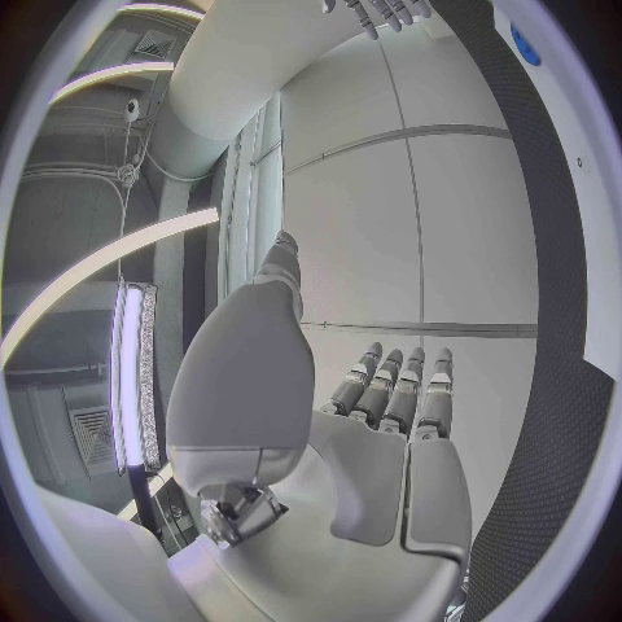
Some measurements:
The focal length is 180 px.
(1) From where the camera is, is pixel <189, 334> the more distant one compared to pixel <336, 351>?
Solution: yes
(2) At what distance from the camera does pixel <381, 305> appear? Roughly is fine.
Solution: approx. 87cm
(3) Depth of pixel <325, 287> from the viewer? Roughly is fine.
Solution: approx. 105cm
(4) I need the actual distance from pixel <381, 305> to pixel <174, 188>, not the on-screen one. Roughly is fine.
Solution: approx. 217cm
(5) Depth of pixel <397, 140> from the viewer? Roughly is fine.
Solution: approx. 71cm
